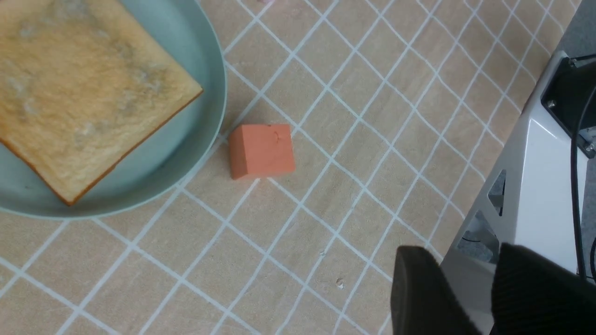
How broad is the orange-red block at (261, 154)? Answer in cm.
About 4.5 cm
